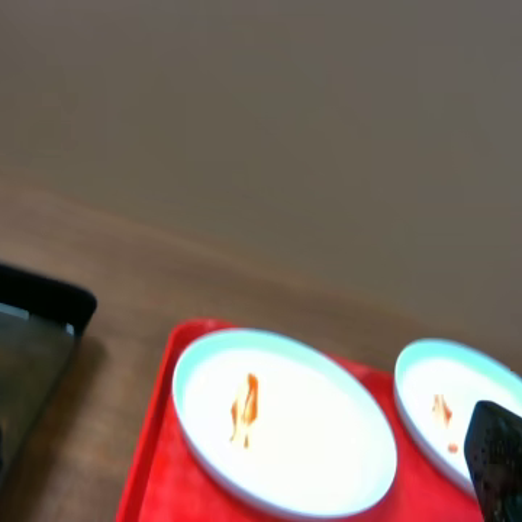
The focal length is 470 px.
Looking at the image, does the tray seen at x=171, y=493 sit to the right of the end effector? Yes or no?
No.

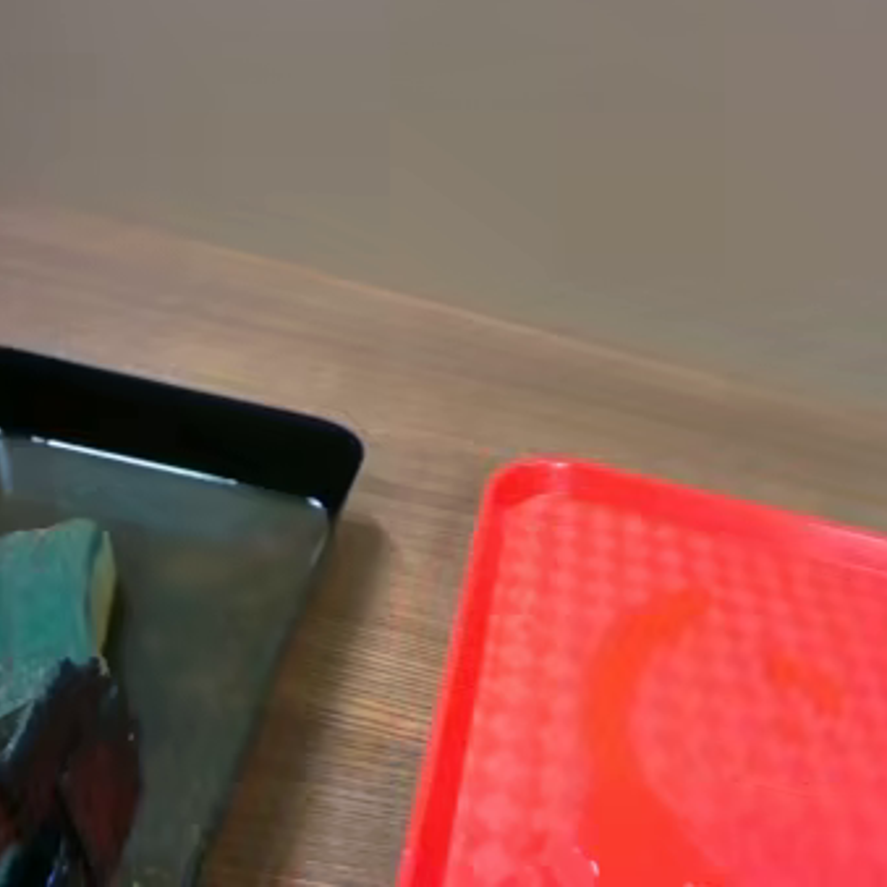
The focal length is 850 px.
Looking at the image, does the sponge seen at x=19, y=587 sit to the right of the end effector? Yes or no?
No.

